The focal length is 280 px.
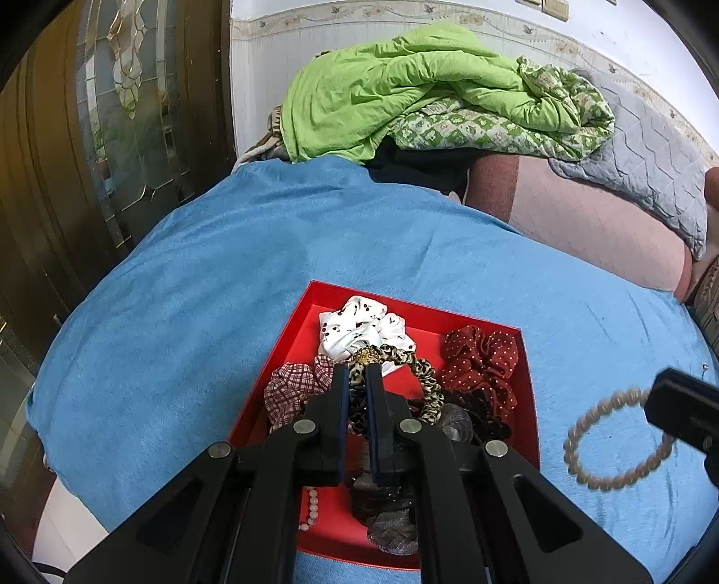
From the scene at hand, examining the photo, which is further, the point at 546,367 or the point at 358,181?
the point at 358,181

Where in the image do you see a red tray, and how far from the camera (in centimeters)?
(314, 301), 30.2 centimeters

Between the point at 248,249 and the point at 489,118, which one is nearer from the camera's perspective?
the point at 248,249

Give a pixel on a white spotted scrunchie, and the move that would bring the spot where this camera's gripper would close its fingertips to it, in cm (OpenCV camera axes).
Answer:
[354,327], offset (-0.2, -1.2, 10.6)

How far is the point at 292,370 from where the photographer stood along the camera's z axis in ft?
0.684

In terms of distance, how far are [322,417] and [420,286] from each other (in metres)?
0.281

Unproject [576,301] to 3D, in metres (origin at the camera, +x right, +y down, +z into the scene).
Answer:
(0.372, 0.001, 0.364)

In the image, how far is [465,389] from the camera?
0.700 feet

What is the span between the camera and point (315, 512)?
153 mm

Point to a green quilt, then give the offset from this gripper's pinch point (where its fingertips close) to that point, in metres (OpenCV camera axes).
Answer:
(404, 90), offset (0.107, -0.513, 0.360)

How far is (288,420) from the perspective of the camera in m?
0.177

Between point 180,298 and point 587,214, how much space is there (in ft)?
2.584

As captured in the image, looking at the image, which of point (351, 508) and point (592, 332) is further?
point (592, 332)

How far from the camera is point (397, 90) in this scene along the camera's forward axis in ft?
1.608

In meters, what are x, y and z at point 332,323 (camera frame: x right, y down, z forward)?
(-0.022, 0.020, 0.241)

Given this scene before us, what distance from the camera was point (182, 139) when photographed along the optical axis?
674 mm

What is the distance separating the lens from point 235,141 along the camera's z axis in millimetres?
868

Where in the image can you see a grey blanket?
(647, 165)

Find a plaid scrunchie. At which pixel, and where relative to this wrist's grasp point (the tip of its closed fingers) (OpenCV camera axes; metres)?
(287, 391), offset (-0.051, 0.031, 0.060)

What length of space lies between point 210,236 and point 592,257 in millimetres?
808

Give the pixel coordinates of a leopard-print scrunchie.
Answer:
[422, 373]

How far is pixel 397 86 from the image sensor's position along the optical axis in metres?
0.489

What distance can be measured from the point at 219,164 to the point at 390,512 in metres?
1.120
